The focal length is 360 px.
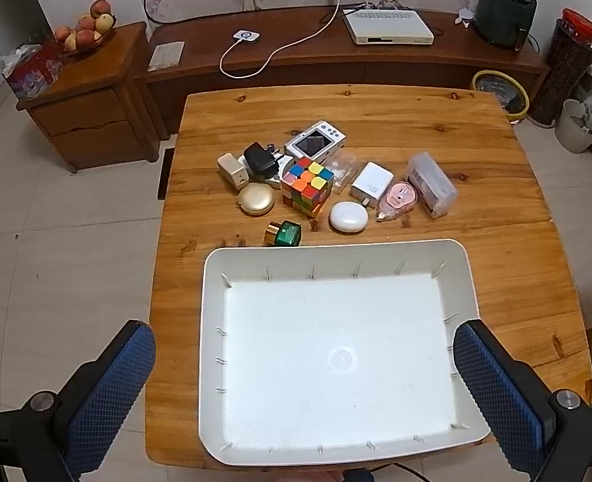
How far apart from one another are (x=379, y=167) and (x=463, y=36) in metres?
1.154

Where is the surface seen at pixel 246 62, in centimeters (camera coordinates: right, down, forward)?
(-17.4, -60.9, 111.6)

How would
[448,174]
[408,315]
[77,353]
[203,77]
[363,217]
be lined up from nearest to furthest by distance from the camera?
[408,315] < [363,217] < [448,174] < [77,353] < [203,77]

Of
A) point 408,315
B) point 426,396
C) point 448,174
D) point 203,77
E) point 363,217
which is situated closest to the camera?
point 426,396

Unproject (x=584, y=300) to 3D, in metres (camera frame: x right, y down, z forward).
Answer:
(1.112, 0.248, 1.043)

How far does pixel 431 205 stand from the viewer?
19.32 inches

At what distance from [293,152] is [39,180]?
4.857 ft

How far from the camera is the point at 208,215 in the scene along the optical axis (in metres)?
0.514

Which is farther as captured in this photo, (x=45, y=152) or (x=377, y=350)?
(x=45, y=152)

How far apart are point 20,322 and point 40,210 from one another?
0.509m

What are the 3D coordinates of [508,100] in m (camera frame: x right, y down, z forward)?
(0.844, -0.545, 1.157)

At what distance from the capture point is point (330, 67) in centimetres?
117.0

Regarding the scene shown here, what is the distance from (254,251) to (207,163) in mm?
228

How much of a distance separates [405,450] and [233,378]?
21.7 centimetres

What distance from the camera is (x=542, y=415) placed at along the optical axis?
0.198 feet

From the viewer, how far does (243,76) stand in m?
1.151

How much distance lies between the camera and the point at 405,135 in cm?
57.5

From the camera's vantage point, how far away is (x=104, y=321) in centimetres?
108.3

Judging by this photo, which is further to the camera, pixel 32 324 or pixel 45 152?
pixel 45 152

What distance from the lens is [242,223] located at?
506mm

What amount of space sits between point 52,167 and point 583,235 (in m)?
2.411

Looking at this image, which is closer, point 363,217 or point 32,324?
point 363,217

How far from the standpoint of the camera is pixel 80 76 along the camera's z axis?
0.984m
